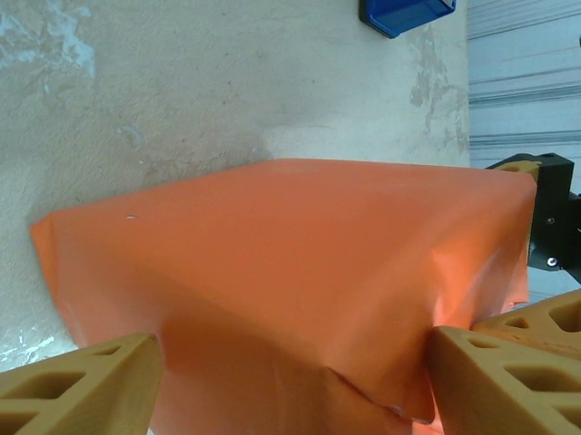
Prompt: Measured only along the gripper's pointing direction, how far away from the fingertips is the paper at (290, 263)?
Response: 0.5 centimeters

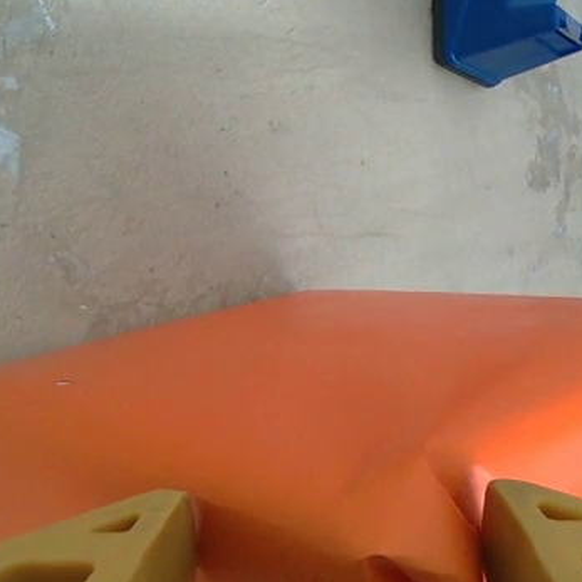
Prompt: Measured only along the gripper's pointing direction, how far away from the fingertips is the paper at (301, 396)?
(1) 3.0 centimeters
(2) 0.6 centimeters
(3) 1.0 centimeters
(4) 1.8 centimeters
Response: 1

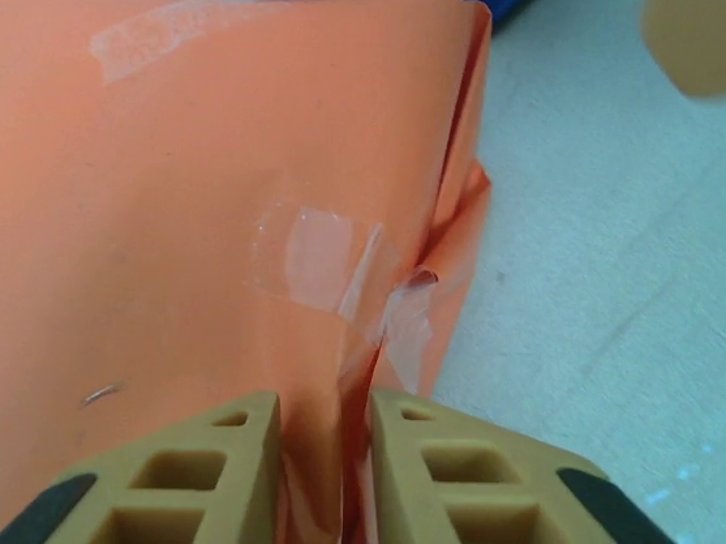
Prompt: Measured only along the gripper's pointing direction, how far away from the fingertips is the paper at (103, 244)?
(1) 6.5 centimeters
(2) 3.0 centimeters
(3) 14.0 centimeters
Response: 2

